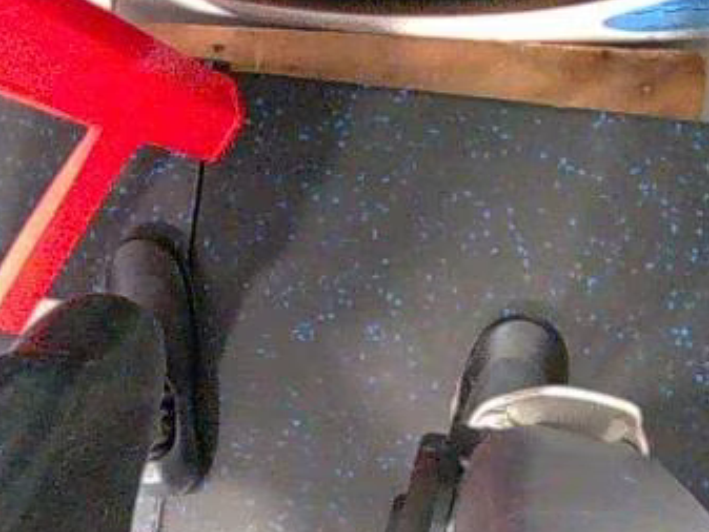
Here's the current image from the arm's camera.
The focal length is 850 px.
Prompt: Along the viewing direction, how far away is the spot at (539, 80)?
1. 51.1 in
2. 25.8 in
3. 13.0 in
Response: 2

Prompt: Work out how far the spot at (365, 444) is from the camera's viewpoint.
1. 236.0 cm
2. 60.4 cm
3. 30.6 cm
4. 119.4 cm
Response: 2

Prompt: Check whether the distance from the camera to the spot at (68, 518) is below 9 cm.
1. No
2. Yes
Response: 2

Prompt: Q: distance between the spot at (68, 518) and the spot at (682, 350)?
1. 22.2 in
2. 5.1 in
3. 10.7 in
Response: 1

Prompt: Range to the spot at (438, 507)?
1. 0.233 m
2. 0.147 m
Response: 1

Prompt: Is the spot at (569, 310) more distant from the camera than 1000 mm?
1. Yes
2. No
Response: 2

